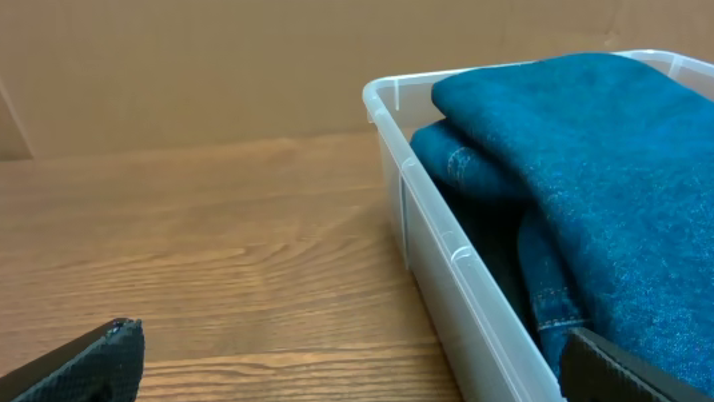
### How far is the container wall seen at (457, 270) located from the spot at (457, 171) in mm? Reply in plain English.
Somewhere around 112 mm.

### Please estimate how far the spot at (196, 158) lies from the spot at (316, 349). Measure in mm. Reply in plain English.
Approximately 369 mm.

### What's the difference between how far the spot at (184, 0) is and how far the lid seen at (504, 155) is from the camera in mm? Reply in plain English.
I can't spot any lid.

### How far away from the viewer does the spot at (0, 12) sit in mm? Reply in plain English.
The camera is 508 mm from the spot at (0, 12).

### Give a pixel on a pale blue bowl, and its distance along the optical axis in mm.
This photo doesn't show any pale blue bowl.

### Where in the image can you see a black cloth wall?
I don't see any black cloth wall in this image.

